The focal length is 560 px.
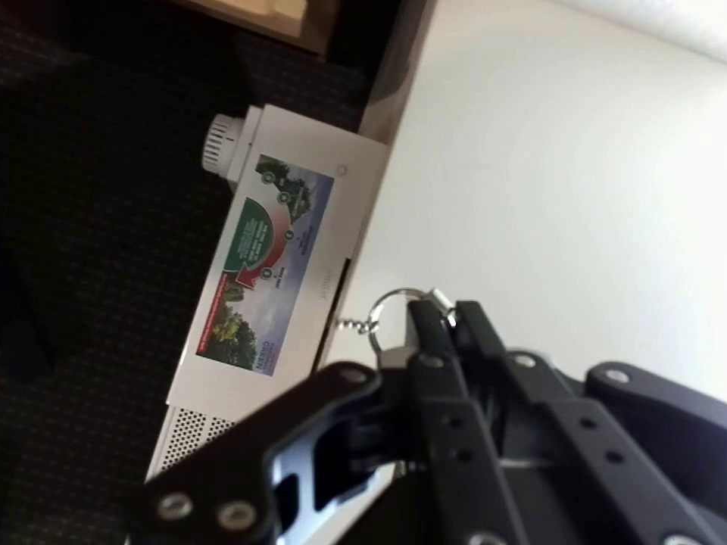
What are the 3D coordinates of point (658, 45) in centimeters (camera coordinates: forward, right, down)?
(52.2, 27.2, -21.0)

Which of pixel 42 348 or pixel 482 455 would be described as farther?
pixel 42 348

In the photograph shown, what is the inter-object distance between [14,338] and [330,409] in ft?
3.769

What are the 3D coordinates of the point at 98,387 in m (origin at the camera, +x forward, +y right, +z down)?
(1.068, -0.517, 0.225)

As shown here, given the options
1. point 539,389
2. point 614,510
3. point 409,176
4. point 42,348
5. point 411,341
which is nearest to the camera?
point 614,510

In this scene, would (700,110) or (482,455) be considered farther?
(700,110)

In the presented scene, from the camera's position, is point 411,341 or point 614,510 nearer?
point 614,510

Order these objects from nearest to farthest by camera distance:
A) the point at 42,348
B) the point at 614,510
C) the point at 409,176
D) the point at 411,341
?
the point at 614,510, the point at 411,341, the point at 409,176, the point at 42,348

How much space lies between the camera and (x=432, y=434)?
0.094 m

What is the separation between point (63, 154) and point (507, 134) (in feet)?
3.010

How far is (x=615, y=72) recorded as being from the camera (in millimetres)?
515

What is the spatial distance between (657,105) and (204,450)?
55.2cm

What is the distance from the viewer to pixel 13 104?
1.058 metres

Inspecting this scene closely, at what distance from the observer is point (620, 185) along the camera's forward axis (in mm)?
513

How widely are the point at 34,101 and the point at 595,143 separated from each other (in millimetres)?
1034

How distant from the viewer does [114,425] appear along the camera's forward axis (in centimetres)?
107.2

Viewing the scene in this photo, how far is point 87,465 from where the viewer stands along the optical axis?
1.063 metres

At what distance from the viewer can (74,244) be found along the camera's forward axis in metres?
1.067

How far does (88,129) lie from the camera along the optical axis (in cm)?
107.7

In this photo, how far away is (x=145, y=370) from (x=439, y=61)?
859 mm

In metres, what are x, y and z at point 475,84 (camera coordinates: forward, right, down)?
(0.497, 0.100, -0.167)

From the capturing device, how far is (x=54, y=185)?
3.491 feet

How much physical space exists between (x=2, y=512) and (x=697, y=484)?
1.269 meters
